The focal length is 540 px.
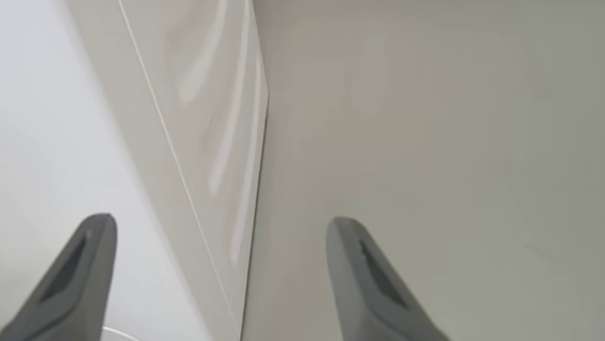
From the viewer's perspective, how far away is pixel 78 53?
0.615 feet

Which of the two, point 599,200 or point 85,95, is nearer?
point 85,95

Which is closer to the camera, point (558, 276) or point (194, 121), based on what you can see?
point (194, 121)

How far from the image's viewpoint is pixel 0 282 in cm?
31.6

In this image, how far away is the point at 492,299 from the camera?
446 millimetres

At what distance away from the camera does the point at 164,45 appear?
0.269m

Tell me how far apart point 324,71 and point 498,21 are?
0.210m

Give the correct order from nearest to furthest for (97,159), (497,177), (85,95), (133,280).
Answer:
(85,95) → (97,159) → (133,280) → (497,177)

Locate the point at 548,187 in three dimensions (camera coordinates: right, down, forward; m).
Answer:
(0.210, 0.013, 0.507)

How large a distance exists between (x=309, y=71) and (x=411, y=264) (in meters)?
0.284

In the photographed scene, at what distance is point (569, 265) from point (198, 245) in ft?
0.972

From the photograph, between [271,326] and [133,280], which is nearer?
[133,280]

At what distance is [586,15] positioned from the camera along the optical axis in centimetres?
65.4

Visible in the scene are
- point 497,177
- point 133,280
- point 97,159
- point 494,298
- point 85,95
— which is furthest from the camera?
point 497,177

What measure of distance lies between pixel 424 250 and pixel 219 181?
195 millimetres

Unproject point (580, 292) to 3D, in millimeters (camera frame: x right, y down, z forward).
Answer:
(203, 90, 440)

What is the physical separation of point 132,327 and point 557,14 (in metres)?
0.585

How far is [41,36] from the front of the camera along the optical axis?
7.14 inches

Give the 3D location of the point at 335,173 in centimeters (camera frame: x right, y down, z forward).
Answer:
(3.2, 0.2, 54.7)

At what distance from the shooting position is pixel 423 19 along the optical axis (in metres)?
0.696

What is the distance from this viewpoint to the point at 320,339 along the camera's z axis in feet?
1.438

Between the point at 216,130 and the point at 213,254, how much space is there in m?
0.086

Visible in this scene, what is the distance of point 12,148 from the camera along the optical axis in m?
0.225
